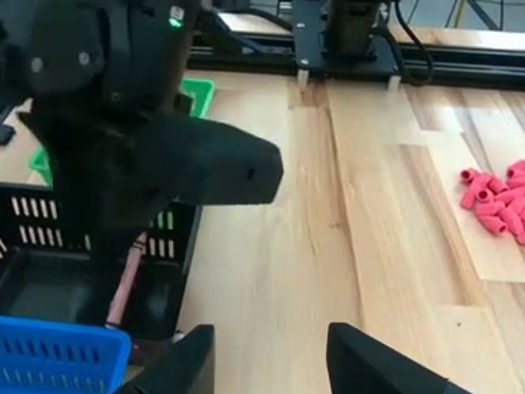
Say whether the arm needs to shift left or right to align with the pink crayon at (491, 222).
Right, that's it.

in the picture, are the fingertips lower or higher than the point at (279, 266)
The fingertips are lower in the picture.

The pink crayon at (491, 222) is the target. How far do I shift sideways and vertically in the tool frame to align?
You'd move 20.1cm right and 4.8cm down.

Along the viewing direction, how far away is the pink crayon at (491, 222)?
Estimated at 37.7cm.

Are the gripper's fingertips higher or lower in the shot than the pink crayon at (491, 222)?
The gripper's fingertips are lower in the shot.

